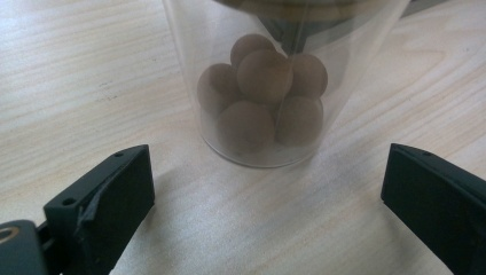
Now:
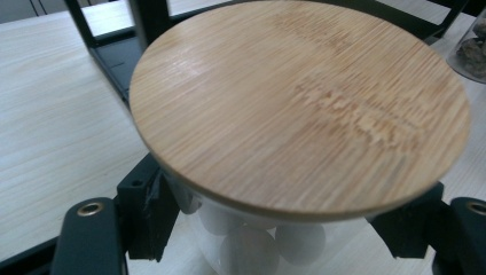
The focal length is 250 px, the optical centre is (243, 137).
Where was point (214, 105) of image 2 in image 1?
out of view
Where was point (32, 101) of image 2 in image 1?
out of view
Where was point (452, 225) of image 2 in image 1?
on the gripper
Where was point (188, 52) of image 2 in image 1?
out of view
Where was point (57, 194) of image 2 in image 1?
[150, 38]
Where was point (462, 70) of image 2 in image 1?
out of view
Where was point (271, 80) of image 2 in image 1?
out of view
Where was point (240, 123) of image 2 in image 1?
out of view
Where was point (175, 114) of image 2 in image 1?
out of view
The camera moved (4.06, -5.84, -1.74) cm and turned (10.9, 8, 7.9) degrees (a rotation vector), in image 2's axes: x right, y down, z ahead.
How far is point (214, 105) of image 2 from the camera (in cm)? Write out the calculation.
Same point in image 1: out of view, so can't triangulate
Depth by eye ~ 5.7 cm
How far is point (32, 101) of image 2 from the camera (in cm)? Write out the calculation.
Same point in image 1: out of view, so can't triangulate
Depth by eye ~ 21.5 cm
